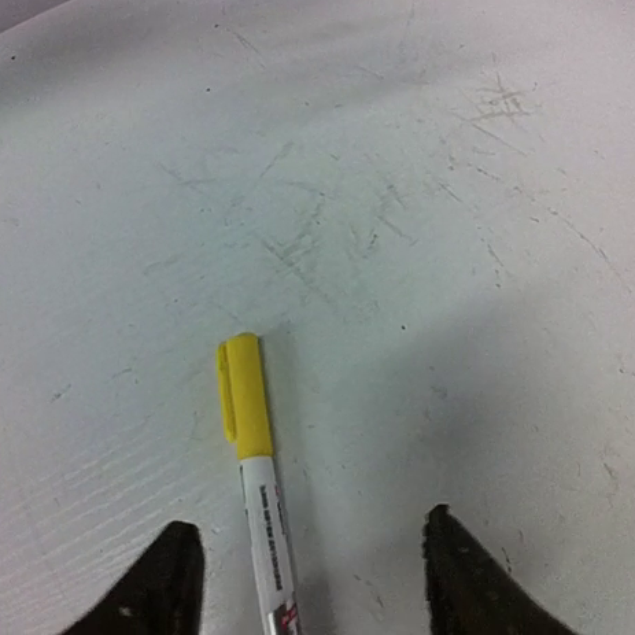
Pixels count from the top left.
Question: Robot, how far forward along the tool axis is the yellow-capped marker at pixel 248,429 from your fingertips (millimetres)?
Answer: 52mm

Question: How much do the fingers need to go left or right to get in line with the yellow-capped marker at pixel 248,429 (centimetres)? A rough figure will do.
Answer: 2cm left

